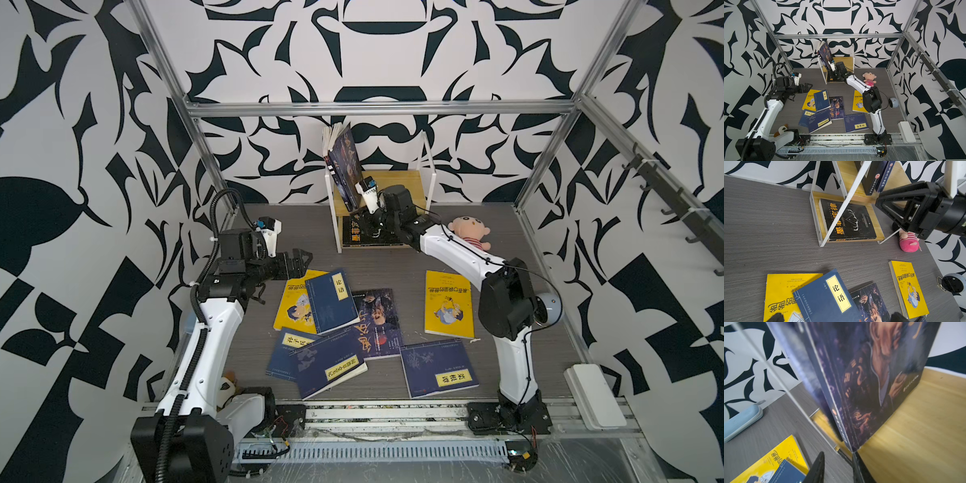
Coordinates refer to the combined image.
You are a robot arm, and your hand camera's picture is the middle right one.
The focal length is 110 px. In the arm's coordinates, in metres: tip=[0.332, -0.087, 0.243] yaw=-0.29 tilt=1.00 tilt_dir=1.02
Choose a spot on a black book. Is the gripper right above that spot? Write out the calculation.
Black book: pixel (847, 220)
Going straight down, the gripper lands at: (801, 320)
Gap right in the picture ≈ 0.115 m
Gap up in the picture ≈ 0.298 m
Picture right, in the arm's axes = (cos(yaw), sin(yaw)) = (cos(-0.29), sin(-0.29)) = (0.958, -0.286)
Picture up, in the arm's axes = (-sin(yaw), cos(yaw)) = (0.286, 0.958)
Move = gap right × picture right + gap up × picture up = 0.115 × (0.958, -0.286) + 0.298 × (0.286, 0.958) = (0.195, 0.253) m
New position = tip + move = (0.332, -0.087) + (0.195, 0.253) = (0.527, 0.166) m
Distance to move = √(0.195² + 0.253²) = 0.319 m
Lined up (within 0.02 m)? 0.319 ≥ 0.02, so no
